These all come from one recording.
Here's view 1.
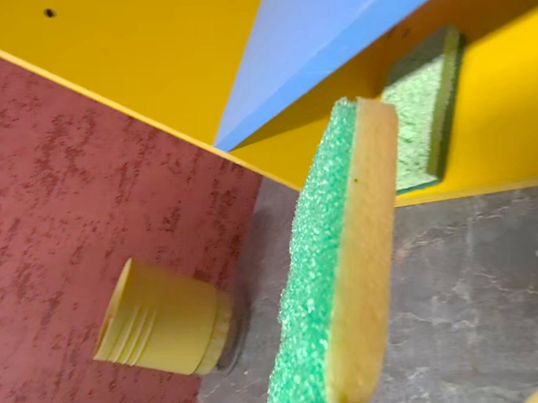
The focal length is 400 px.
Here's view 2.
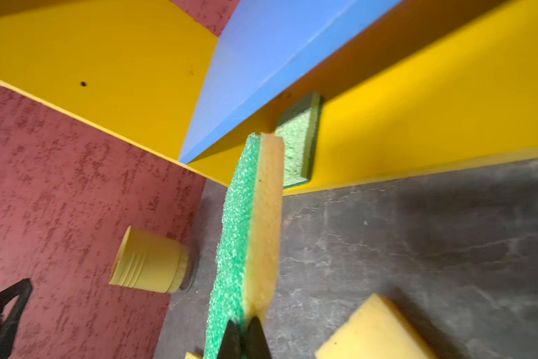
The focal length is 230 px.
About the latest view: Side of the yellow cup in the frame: left.
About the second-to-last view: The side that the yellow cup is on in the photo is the left.
